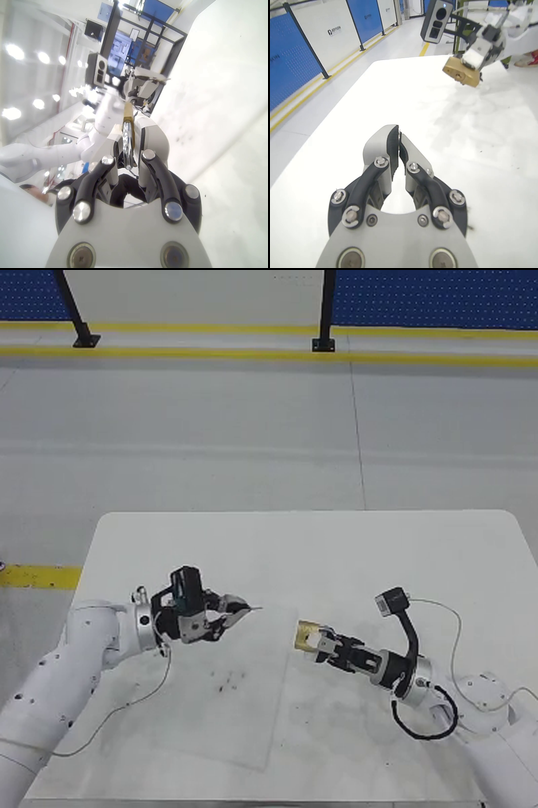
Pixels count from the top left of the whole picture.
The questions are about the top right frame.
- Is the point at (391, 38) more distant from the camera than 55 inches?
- Yes.
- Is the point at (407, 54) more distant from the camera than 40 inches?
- Yes.
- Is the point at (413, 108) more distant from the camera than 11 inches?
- Yes.
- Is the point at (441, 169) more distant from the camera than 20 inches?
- No.
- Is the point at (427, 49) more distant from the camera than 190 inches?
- No.
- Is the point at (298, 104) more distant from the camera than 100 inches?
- No.
